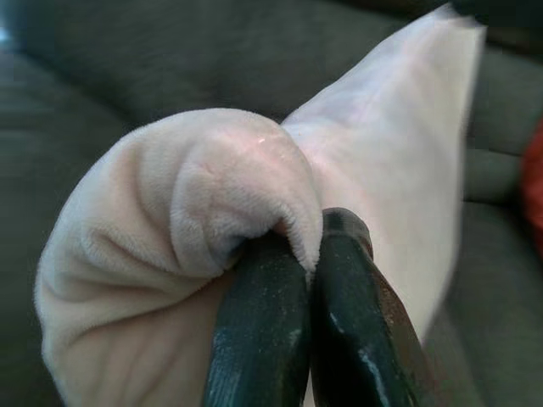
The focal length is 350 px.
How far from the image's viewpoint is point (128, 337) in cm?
9.1

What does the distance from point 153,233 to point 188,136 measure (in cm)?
2.3

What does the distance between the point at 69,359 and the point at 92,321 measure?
0.013 meters

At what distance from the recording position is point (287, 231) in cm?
6.6

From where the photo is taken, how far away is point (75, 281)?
0.083 meters

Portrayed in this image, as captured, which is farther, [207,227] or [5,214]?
[5,214]

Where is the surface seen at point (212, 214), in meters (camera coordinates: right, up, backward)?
(-0.012, -0.002, -0.067)

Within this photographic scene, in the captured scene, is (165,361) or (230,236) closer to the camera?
(230,236)

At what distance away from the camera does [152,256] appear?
75mm

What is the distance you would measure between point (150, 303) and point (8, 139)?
1.292 ft

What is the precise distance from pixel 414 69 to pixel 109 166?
24.6 centimetres

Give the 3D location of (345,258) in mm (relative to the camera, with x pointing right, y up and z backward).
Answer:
(13, -11, -65)

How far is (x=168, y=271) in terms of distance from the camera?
0.079 meters

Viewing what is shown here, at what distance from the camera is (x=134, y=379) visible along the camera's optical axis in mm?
90

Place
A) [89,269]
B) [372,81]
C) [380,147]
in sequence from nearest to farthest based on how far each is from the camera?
1. [89,269]
2. [380,147]
3. [372,81]

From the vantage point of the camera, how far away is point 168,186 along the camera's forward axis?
7.1cm

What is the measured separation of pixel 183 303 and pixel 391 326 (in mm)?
55

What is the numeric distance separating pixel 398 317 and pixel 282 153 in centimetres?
3.8

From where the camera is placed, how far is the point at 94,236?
0.073m

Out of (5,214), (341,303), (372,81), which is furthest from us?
(5,214)

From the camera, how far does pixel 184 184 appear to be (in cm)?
6.8

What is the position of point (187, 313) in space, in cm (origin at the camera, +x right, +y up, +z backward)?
(-2.3, -2.9, -9.0)

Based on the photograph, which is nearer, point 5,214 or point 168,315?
point 168,315
